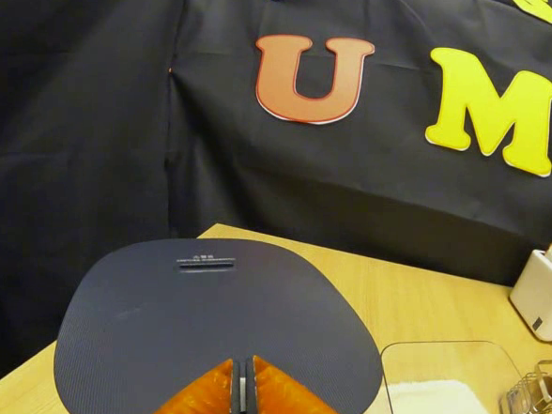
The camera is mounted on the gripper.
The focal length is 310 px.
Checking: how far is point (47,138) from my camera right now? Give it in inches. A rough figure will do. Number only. 24
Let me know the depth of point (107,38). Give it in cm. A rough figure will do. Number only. 62
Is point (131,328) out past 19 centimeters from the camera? no
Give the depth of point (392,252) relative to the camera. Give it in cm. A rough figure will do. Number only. 72
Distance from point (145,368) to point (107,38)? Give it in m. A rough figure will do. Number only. 0.92
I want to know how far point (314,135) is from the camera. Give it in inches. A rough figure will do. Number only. 27
